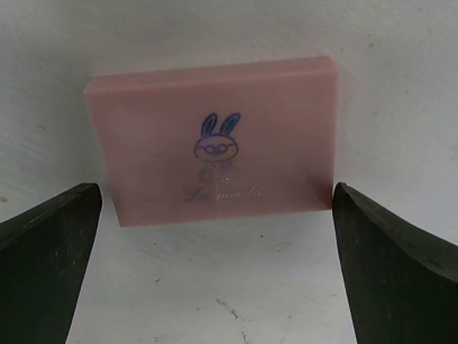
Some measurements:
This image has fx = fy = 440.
Relative to the camera, the pink palette at (x=219, y=142) sits at a depth of 137 millimeters.
For the pink palette at (x=219, y=142), the width is 72 millimeters.
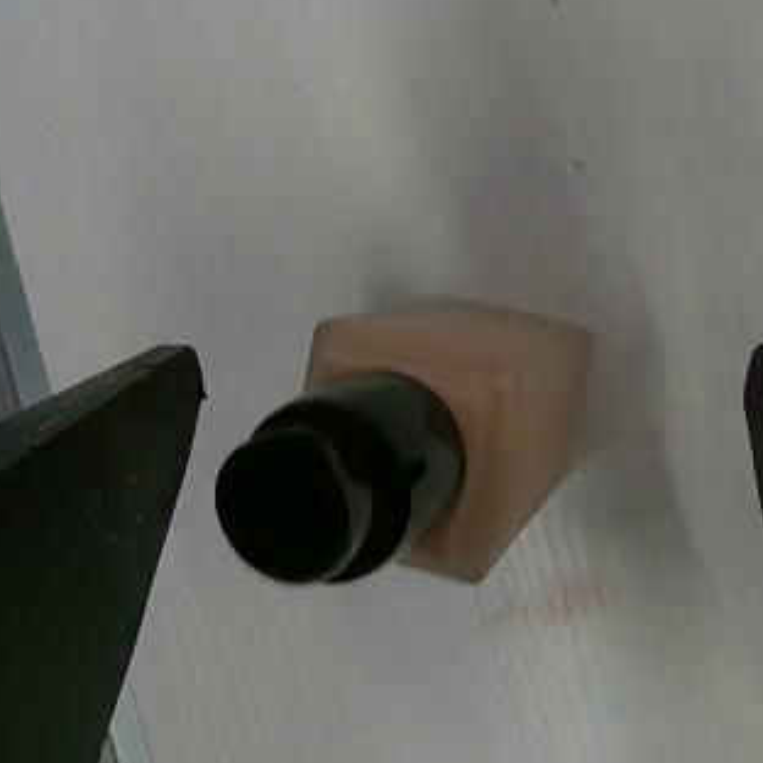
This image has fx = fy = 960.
Relative to the camera, the black cap at (x=348, y=473) sits at a depth of 104 millimeters.
For the black cap at (x=348, y=473), the width is 21 millimeters.
